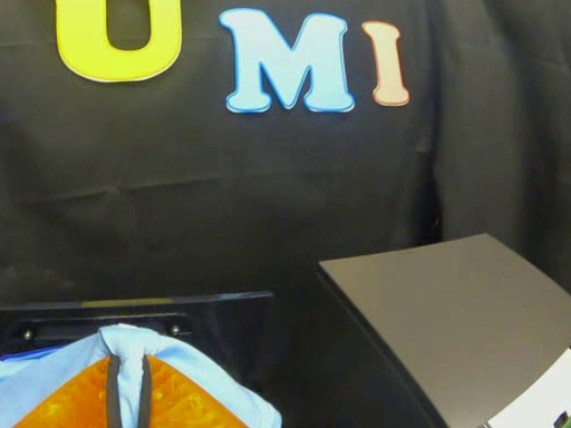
1. Depth to pixel (89, 171), please.
66.5 cm
2. pixel (173, 133) vs pixel (357, 200), which is further away
Pixel (357, 200)
3. Which is closer to where the photo was taken from, pixel (232, 138) or pixel (11, 194)?
Pixel (11, 194)
4. Does the gap between the lens and pixel (65, 261) exceed 30 cm?
Yep
5. Q: distance between pixel (11, 194) and pixel (173, 133)?
37.9 cm
6. Need depth of pixel (278, 75) from the camera.
82.1 cm
